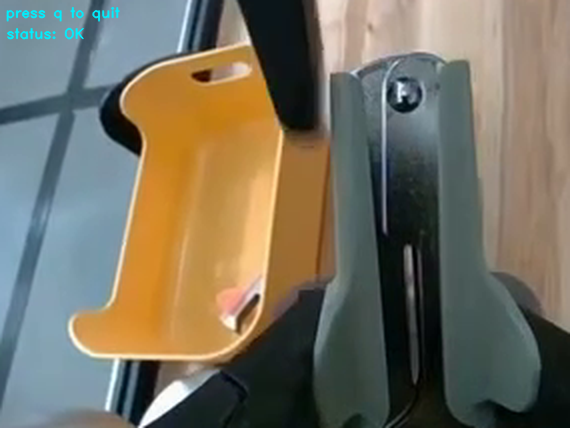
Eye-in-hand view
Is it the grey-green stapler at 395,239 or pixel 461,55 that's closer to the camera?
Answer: The grey-green stapler at 395,239.
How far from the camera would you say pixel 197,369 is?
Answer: Roughly 42.6 cm.
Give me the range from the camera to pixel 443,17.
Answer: Roughly 45.4 cm.
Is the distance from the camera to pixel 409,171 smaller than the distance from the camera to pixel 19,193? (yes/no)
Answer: Yes.
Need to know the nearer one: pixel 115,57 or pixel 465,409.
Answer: Pixel 465,409.
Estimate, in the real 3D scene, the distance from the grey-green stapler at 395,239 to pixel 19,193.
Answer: Roughly 217.5 cm.
